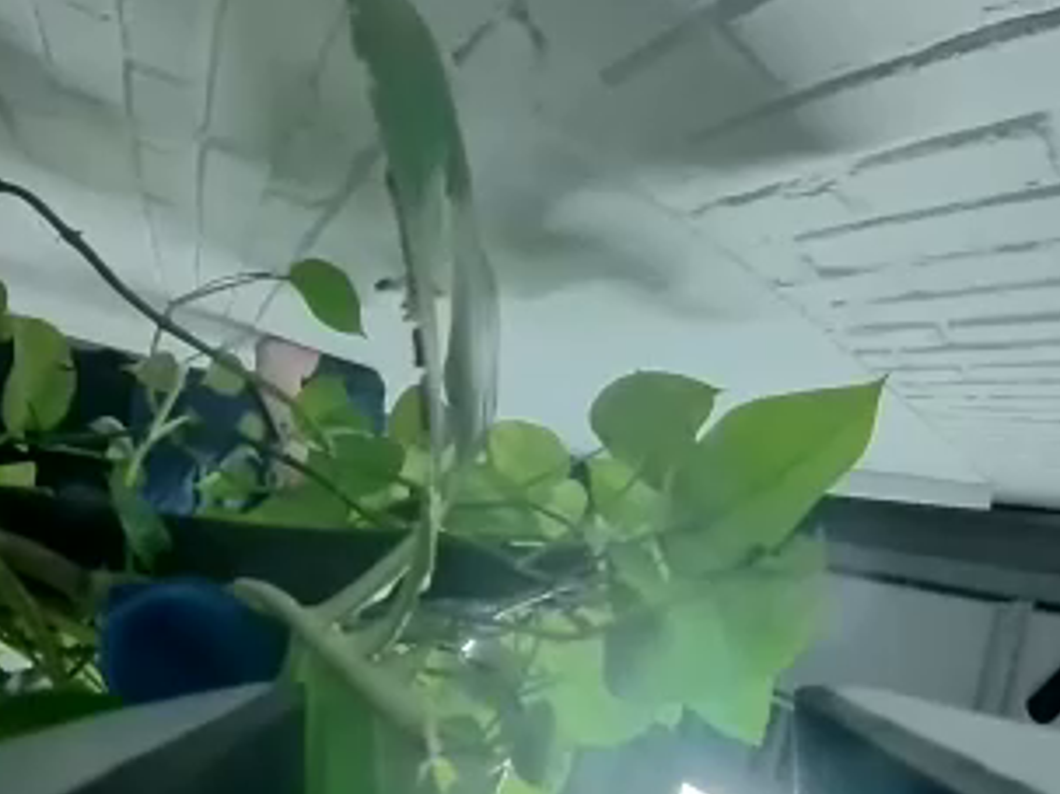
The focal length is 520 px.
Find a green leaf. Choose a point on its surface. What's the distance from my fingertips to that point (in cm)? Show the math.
Where the fingertips would meet: at (603, 679), depth ≈ 11.0 cm
Green leaf: at (774, 452), depth ≈ 39.5 cm
Ahead = object depth - fingertip depth = 39.5 - 11.0 = 28.5 cm
Right of the fingertips ≈ 15.4 cm
Down from the fingertips ≈ -4.1 cm
Straight-line distance = √(ahead² + right² + down²) = √(28.5² + 15.4² + (-4.1)²) = 32.7 cm
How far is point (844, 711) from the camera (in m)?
0.07
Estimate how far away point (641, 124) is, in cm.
29.4
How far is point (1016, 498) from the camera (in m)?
1.60
